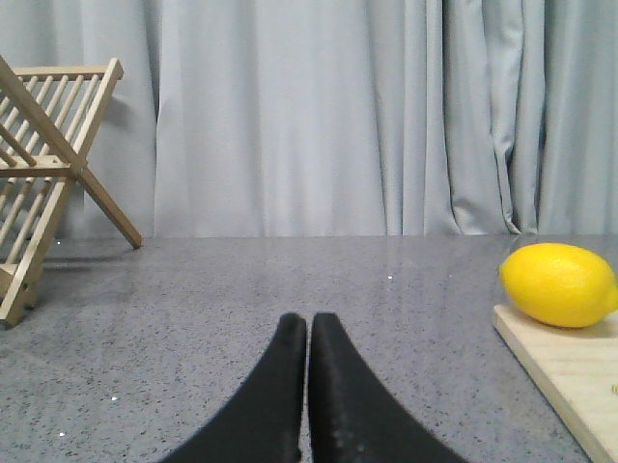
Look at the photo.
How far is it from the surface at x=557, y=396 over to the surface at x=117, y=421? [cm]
Around 27.9 centimeters
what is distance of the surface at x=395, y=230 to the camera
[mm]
Around 768 millimeters
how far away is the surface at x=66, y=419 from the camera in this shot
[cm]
Around 31.2 centimeters
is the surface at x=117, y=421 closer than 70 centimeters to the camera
Yes
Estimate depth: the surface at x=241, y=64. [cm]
Around 72.2 centimeters
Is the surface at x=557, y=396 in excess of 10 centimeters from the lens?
Yes
